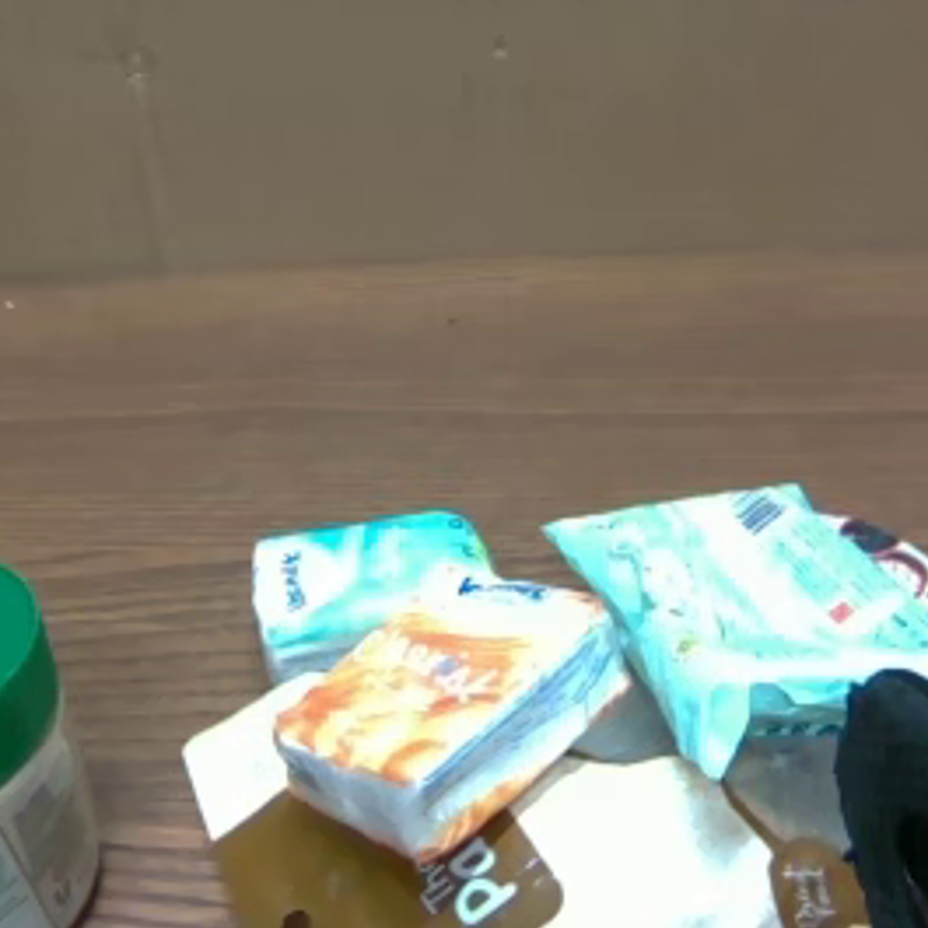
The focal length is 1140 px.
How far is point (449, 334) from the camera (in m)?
0.556
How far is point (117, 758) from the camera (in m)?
0.331
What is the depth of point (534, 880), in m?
0.245
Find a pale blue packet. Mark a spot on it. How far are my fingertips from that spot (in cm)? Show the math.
Where the fingertips would meet: at (295, 724), depth ≈ 9.5 cm
Pale blue packet: at (344, 576), depth ≈ 35.2 cm
Ahead = object depth - fingertip depth = 35.2 - 9.5 = 25.7 cm
Right of the fingertips ≈ 1.5 cm
Down from the fingertips ≈ 4.8 cm
Total distance = √(ahead² + right² + down²) = √(25.7² + 1.5² + 4.8²) = 26.2 cm
